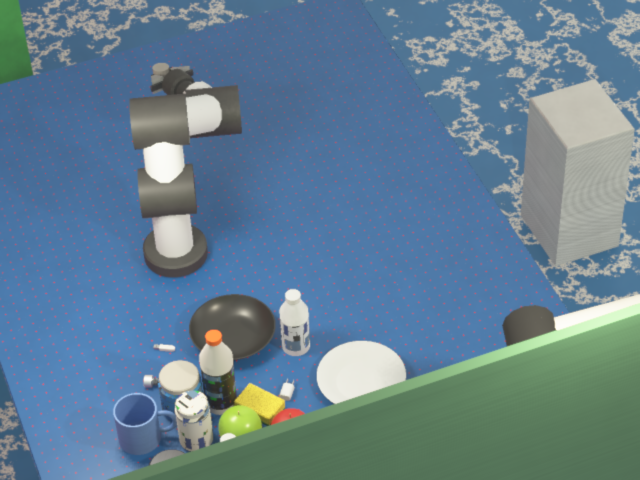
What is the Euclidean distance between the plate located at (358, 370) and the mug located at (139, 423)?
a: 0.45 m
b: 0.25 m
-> a
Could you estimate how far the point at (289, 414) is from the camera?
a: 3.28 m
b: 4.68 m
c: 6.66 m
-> a
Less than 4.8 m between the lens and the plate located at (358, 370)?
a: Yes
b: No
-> a
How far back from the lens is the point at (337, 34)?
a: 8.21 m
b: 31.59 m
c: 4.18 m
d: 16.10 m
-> c
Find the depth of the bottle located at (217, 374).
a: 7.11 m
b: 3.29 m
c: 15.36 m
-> b
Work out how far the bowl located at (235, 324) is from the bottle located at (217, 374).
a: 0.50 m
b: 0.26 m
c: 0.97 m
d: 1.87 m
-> b
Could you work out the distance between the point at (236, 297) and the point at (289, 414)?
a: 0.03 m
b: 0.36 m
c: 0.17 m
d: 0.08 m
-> b
